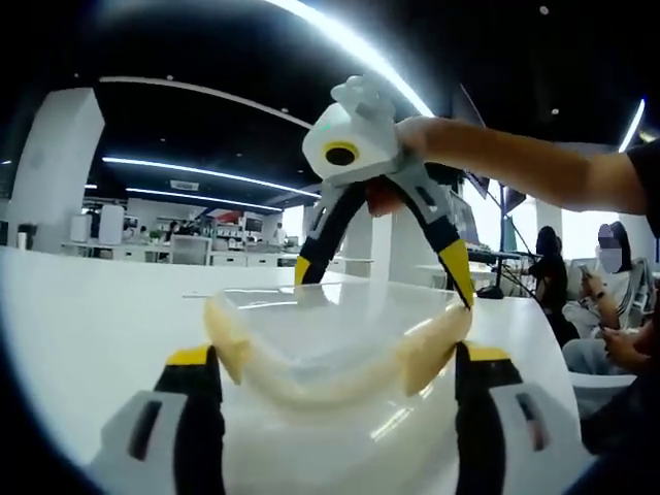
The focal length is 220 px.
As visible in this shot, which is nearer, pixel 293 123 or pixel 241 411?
pixel 241 411

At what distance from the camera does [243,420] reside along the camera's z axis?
0.099 meters

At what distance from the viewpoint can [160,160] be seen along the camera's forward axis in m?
3.322

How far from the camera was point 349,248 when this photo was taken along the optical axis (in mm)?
4896

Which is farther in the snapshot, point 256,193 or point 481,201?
point 256,193

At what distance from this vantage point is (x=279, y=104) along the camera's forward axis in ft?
8.118

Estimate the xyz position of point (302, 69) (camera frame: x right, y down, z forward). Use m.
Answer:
(-0.362, -1.995, 1.850)

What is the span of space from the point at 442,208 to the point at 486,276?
1.824 meters

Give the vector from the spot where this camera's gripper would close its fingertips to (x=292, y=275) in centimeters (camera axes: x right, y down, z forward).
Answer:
(-16.7, 7.2, 73.5)

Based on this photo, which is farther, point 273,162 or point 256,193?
point 256,193

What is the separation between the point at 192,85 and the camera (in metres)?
1.671

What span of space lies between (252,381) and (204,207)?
6.709 m

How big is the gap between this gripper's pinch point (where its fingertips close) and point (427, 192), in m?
0.122

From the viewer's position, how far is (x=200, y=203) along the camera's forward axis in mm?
5373

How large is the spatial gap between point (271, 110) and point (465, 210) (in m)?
2.725

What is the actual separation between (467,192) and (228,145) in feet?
16.378

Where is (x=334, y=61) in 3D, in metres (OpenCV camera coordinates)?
(0.001, -1.999, 1.731)

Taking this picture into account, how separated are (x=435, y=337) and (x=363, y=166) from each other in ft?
0.431

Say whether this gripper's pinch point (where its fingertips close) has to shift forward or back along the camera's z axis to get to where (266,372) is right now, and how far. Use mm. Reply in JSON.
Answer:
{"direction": "back", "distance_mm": 62}

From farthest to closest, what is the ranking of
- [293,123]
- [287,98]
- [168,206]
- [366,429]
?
[168,206], [293,123], [287,98], [366,429]

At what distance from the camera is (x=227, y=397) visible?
118 millimetres

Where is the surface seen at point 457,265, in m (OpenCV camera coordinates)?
(0.086, 0.014, 0.135)

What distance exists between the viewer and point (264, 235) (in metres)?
5.647

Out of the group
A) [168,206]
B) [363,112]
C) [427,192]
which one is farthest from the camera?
[168,206]

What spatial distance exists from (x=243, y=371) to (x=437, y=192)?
0.167 metres

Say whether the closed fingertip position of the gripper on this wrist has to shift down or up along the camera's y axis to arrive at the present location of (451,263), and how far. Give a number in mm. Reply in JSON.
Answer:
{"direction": "up", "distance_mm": 38}

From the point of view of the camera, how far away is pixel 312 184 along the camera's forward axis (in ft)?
18.386
